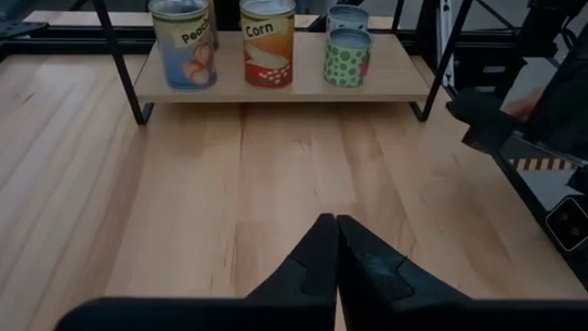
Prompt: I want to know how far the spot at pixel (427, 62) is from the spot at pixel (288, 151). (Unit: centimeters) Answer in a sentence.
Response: The distance of the spot at pixel (427, 62) from the spot at pixel (288, 151) is about 37.4 centimeters.

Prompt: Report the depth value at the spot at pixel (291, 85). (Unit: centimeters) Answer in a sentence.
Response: The spot at pixel (291, 85) appears at a camera distance of 49.2 centimeters.

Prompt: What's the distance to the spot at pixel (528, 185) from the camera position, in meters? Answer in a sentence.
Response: The range from the camera to the spot at pixel (528, 185) is 0.429 meters.

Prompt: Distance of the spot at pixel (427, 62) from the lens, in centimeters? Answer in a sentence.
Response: The spot at pixel (427, 62) lies at roughly 66.2 centimeters from the camera.

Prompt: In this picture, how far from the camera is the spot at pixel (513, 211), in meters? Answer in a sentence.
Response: Relative to the camera, the spot at pixel (513, 211) sits at a depth of 0.400 meters.

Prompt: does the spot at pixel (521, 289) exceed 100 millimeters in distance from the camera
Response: Yes.

